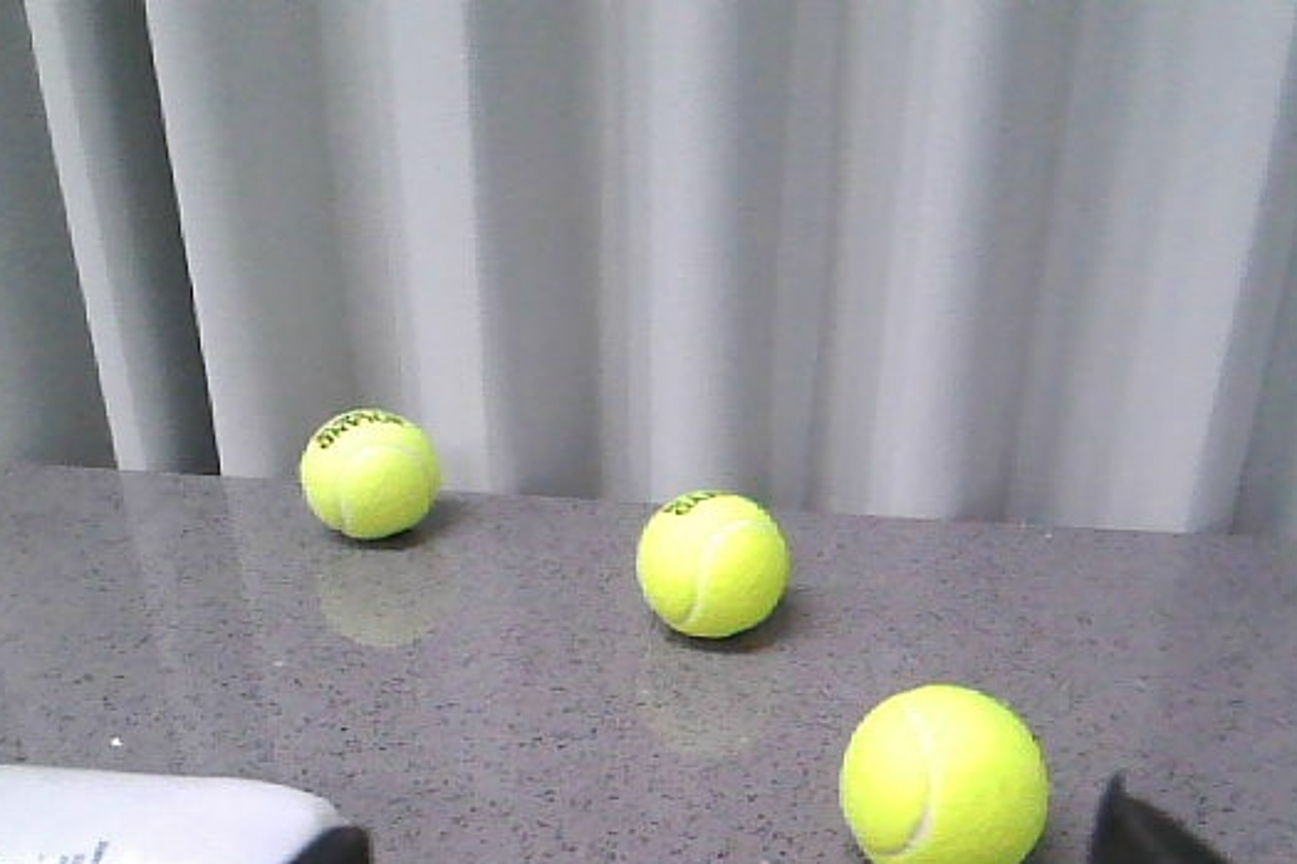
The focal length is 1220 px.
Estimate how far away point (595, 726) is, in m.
0.487
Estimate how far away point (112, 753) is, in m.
0.466
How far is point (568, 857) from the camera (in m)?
0.416
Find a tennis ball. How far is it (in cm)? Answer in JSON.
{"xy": [946, 773], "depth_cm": 37.5}
